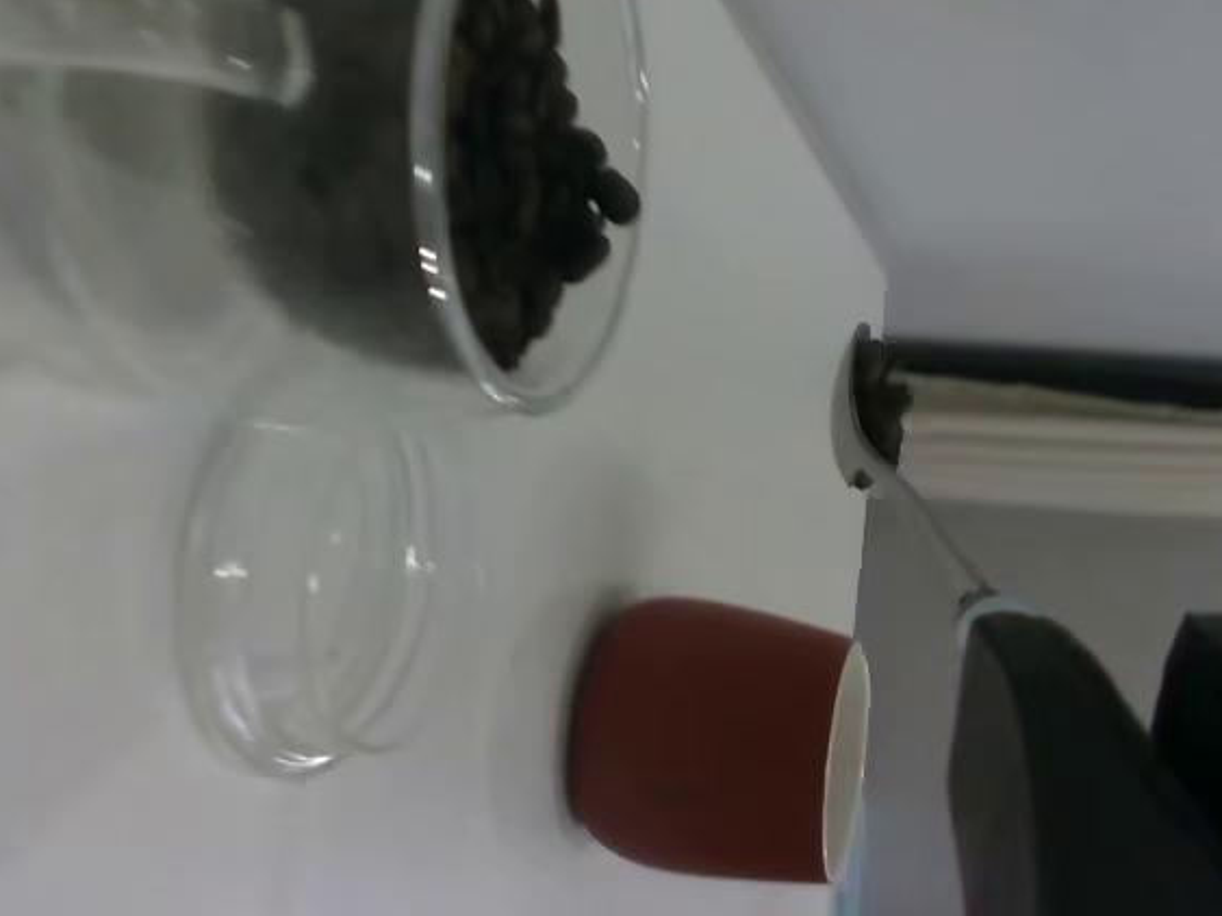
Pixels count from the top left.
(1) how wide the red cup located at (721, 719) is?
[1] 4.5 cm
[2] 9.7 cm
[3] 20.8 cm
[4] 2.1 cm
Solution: [2] 9.7 cm
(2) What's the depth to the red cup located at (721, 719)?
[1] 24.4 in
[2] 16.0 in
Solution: [2] 16.0 in
